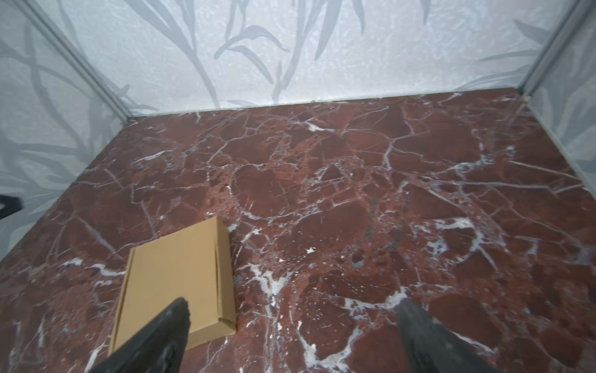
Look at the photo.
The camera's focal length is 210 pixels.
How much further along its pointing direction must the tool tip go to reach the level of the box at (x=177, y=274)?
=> approximately 16.6 cm
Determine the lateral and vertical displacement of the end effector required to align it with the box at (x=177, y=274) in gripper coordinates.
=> 16.5 cm left, then 16.2 cm down
